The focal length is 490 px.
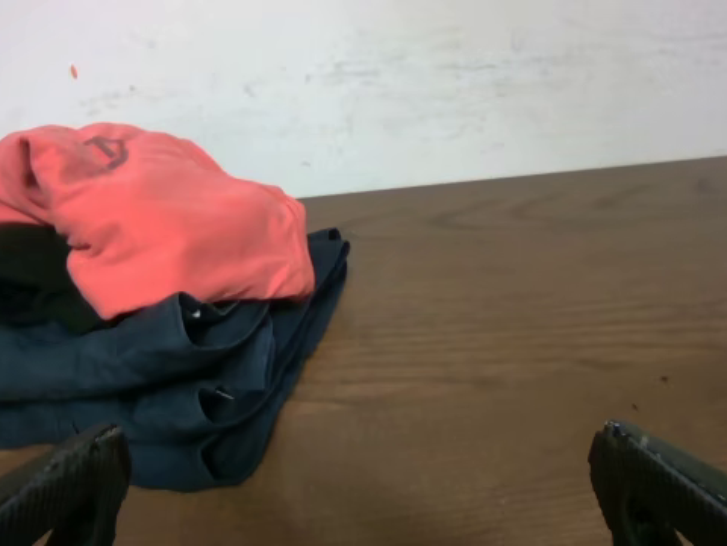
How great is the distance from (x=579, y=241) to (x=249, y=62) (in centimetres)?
39.5

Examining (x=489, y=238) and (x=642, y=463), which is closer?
(x=642, y=463)

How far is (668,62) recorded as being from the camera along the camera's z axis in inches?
23.67

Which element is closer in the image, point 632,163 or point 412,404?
point 412,404

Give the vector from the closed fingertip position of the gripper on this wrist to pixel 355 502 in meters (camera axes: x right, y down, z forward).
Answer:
(-0.003, 0.091, 0.171)

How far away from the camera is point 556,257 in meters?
0.473

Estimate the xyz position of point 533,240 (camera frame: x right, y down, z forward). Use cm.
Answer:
(17.4, -3.3, 50.4)

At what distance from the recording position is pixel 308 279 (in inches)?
14.59

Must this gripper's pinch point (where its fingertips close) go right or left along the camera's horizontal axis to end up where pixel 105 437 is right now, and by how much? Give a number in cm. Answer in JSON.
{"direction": "left", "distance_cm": 4.5}

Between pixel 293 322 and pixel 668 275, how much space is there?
337 mm

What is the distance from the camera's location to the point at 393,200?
600mm

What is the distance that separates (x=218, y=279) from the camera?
0.310m

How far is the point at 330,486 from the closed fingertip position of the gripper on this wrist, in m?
0.201

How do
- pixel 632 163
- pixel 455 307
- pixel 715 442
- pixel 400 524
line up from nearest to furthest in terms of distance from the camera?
1. pixel 400 524
2. pixel 715 442
3. pixel 455 307
4. pixel 632 163

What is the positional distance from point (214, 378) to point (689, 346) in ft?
1.100

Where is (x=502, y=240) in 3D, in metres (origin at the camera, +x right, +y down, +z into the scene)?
(0.142, -0.034, 0.507)

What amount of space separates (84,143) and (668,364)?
448 millimetres

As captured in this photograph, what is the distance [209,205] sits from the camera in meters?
0.333

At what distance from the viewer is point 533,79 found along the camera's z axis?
0.586 metres

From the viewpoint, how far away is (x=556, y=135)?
0.629 m

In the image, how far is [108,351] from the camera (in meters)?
0.260

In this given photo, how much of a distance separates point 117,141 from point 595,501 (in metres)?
0.392

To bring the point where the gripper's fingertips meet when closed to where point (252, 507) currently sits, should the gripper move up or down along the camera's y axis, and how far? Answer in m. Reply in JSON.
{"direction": "down", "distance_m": 0.094}

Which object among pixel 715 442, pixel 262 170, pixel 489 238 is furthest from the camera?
pixel 262 170

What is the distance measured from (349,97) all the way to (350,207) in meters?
0.125

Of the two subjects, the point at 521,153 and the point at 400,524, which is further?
the point at 521,153

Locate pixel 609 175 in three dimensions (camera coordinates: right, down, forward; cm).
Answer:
(32.2, -12.8, 64.1)
